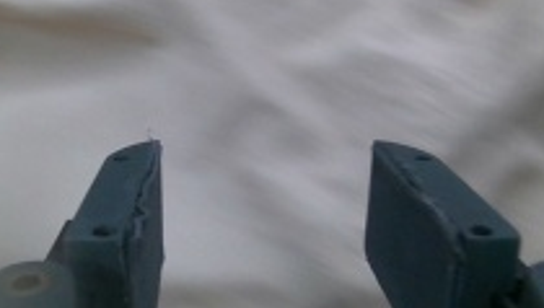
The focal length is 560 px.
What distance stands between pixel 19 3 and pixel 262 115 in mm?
106

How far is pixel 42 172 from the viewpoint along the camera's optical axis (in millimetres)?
182

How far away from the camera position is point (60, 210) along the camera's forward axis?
175mm

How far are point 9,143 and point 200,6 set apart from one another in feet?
0.28

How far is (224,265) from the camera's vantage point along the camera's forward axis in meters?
0.16

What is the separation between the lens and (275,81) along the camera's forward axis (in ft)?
0.64

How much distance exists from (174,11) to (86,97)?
0.05m

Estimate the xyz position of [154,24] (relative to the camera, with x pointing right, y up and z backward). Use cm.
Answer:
(-4.5, 4.9, -20.9)

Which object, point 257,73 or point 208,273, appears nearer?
point 208,273

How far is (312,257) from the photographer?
16.2 cm

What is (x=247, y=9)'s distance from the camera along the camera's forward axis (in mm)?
210

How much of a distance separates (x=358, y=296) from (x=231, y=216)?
44mm

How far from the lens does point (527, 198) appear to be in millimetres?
176

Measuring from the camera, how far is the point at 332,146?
0.18m

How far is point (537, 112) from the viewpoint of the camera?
18.7 cm

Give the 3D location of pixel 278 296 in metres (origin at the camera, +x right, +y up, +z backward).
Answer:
(0.001, -0.039, -0.155)

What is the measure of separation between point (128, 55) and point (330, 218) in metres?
0.10

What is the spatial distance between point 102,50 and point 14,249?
8.2cm

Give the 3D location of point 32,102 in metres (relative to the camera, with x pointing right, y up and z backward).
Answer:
(-0.088, 0.019, -0.198)
